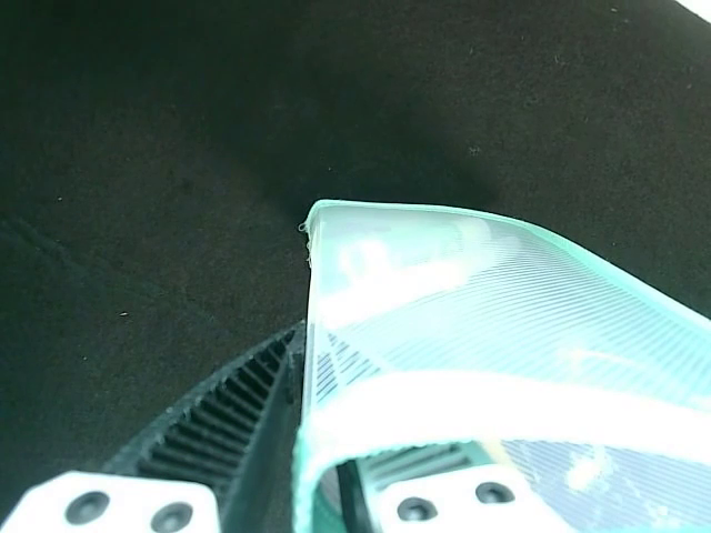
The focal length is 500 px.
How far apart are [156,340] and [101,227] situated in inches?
1.96

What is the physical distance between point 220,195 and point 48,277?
0.074 meters

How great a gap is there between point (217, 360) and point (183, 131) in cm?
9.3

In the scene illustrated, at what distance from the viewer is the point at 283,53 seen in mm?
180

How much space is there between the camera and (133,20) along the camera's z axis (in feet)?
0.571

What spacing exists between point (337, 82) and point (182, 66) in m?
0.055

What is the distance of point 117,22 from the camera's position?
0.570ft

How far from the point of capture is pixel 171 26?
6.90 inches

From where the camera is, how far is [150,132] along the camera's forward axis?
0.184m

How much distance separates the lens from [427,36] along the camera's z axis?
0.182m

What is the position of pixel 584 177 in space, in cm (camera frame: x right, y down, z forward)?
(9.5, -3.3, 20.1)

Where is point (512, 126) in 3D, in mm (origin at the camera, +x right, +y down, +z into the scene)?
(64, -51, 193)

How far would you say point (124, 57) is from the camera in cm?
17.7

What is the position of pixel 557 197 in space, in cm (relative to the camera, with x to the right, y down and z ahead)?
(8.5, -2.5, 20.2)

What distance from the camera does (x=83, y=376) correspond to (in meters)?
0.209

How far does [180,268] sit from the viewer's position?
199mm

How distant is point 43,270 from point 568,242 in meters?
0.207

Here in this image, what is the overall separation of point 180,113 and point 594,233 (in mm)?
169
